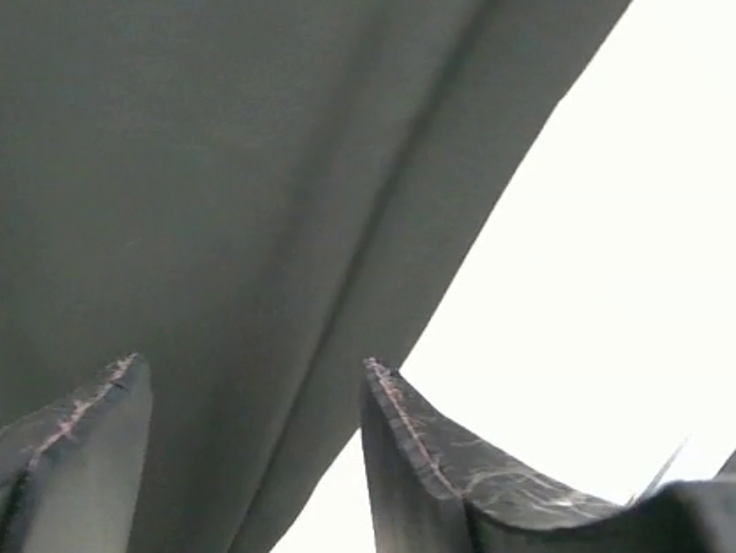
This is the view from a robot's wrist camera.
Distance of point (438,384) from the lens?
A. 9.6in B. 4.9in
A

please estimate depth for point (232,204)
A. 17.7in B. 3.7in C. 38.8in D. 8.1in
D

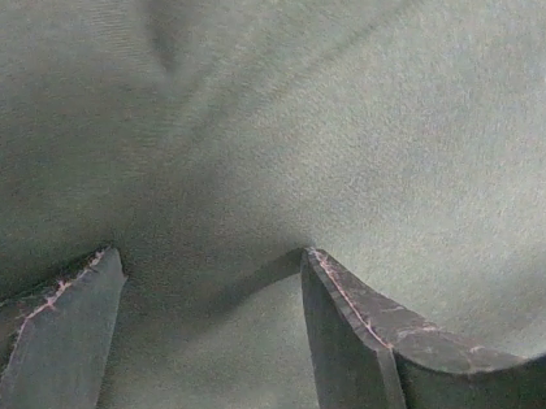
Distance of point (95,303) from the lens?
A. 10.4in B. 4.9in
B

please estimate depth for point (164,130)
A. 4.5in B. 18.9in C. 9.2in D. 2.2in
A

